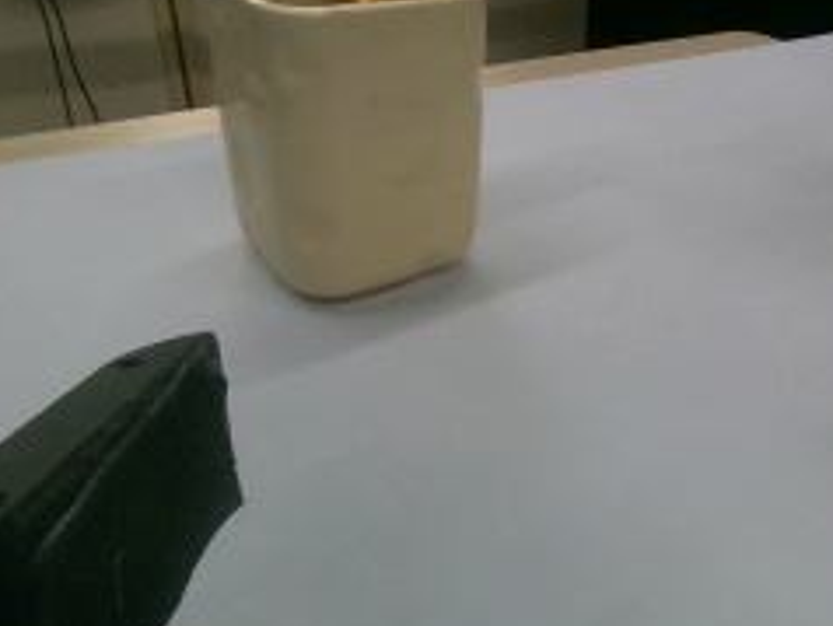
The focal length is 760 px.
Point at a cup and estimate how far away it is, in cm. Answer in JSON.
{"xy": [348, 78], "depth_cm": 23.9}
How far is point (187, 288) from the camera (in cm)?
29.4
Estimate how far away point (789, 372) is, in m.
0.272
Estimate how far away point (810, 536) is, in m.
0.211
